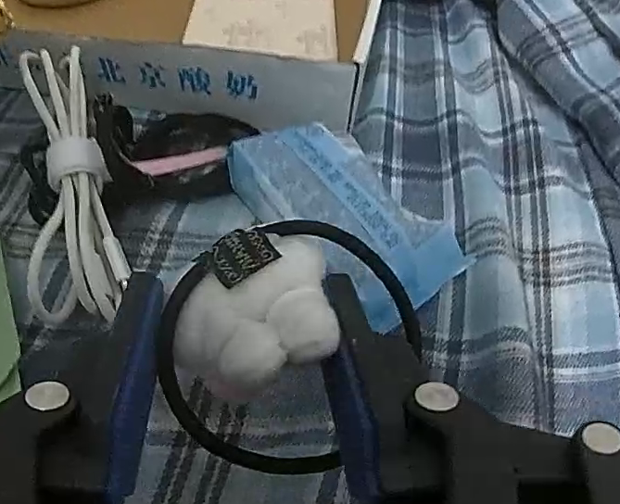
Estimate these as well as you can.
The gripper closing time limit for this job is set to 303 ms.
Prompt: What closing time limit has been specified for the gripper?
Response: 303 ms

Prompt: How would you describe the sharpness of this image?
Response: The image is somewhat soft and lacks fine detail.

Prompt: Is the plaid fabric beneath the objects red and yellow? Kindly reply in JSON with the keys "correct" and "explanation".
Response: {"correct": false, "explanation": "The plaid fabric is not red and yellow; it is mainly blue, white and dark grey."}

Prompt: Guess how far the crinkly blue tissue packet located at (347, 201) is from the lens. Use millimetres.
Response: 166 mm.

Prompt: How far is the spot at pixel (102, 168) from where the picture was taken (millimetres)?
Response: 177 mm.

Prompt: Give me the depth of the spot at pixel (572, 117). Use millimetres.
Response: 228 mm.

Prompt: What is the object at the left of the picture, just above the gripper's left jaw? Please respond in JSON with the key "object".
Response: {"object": "bundled white cable"}

